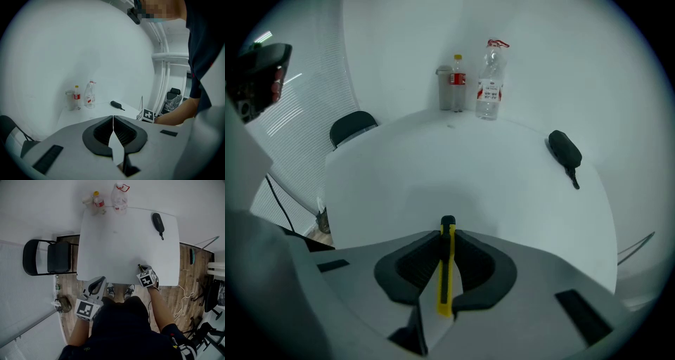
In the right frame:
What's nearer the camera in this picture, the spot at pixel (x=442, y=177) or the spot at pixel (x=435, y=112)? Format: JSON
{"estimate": "spot at pixel (x=442, y=177)"}
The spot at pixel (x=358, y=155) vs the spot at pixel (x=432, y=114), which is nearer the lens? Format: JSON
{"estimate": "spot at pixel (x=358, y=155)"}
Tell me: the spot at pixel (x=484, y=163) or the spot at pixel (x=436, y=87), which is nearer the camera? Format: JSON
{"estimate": "spot at pixel (x=484, y=163)"}
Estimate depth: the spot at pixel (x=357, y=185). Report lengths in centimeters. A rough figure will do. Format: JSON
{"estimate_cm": 17}
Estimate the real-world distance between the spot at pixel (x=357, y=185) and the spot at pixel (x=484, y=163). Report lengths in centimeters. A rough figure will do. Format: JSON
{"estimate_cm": 26}
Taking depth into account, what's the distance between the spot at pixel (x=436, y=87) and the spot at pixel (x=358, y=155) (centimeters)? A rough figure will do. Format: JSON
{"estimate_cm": 48}
